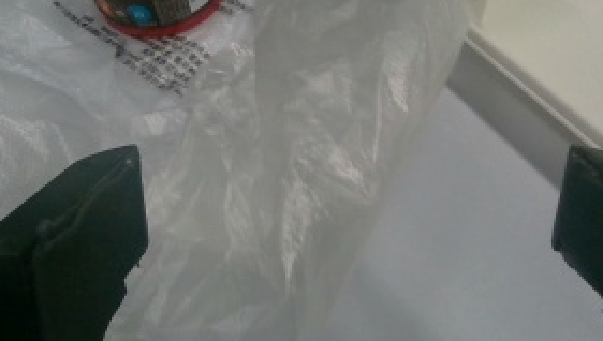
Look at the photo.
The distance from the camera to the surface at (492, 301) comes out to 0.160 m.
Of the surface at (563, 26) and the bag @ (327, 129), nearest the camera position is the bag @ (327, 129).
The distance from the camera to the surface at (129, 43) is 0.213 m.
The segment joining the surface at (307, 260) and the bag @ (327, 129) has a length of 0.033 m.
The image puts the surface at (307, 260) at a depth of 0.104 m.
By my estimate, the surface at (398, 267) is 0.165 m from the camera.
